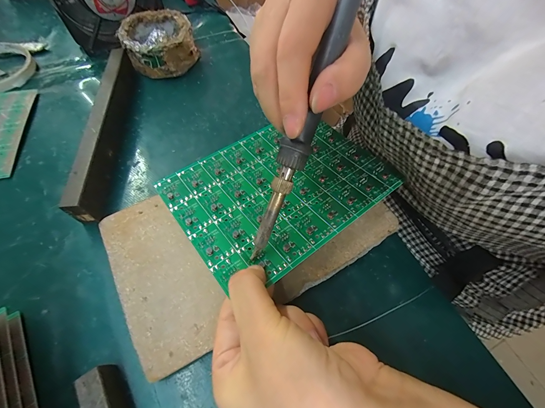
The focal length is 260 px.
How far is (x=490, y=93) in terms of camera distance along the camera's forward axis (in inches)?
5.22

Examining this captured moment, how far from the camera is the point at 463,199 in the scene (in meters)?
0.16

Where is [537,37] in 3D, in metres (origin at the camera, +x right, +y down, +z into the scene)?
(0.132, -0.083, 0.128)

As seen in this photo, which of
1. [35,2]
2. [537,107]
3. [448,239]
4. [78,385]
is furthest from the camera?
[35,2]

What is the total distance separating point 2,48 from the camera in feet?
1.07

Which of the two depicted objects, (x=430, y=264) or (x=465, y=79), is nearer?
(x=465, y=79)

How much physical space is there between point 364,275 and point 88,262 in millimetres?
217

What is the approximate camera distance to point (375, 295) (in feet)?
0.64

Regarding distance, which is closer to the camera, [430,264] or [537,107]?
[537,107]

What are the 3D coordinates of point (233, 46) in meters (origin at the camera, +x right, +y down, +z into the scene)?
(-0.054, -0.218, 0.354)

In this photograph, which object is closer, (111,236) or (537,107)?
(537,107)

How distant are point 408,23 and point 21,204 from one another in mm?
343

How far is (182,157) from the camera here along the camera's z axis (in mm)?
259

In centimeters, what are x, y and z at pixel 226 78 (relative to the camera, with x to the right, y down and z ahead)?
(-5.7, -15.7, 32.1)

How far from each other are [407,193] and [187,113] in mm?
241

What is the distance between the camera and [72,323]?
181 mm

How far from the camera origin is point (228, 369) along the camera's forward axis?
133mm

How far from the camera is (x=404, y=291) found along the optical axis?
195 mm

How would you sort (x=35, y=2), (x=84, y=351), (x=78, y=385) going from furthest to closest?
(x=35, y=2)
(x=84, y=351)
(x=78, y=385)

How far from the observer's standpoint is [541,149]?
122 millimetres

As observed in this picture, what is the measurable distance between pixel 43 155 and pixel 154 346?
22.5 centimetres

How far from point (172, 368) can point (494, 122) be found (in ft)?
0.76

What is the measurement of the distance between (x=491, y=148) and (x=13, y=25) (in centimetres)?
59.4
